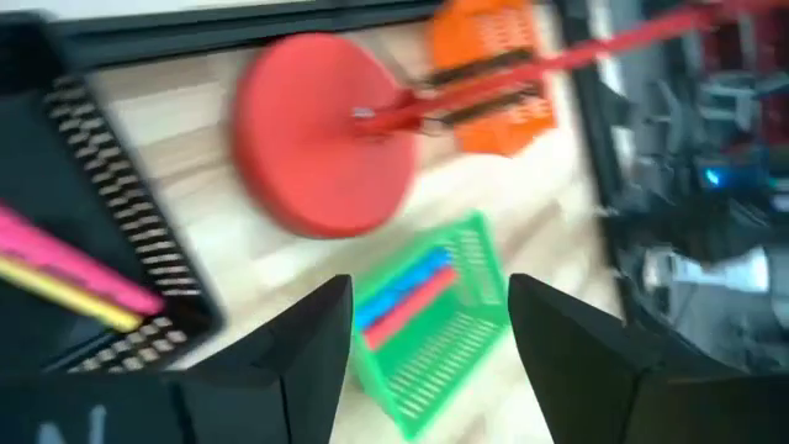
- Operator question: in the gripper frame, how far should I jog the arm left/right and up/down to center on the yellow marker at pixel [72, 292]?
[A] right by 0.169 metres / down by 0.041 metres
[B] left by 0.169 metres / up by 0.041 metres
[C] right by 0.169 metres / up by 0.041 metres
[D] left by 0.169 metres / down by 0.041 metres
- D
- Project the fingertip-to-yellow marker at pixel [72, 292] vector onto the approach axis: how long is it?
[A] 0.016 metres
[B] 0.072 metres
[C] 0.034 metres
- B
